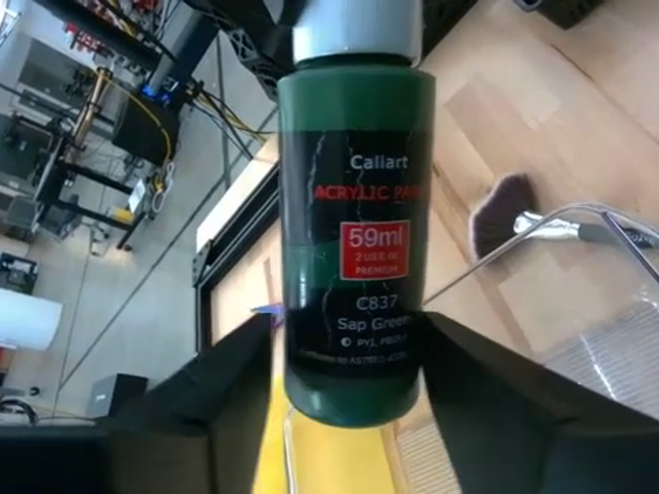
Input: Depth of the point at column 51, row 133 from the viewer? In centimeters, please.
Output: 391.4 cm
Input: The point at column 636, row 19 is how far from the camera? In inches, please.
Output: 12.9 in
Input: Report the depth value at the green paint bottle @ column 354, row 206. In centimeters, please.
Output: 8.6 cm
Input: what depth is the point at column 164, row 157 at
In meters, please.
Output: 4.464 m
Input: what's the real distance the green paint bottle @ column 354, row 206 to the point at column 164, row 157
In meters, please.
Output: 4.784 m
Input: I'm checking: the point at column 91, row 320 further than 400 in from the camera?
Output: No
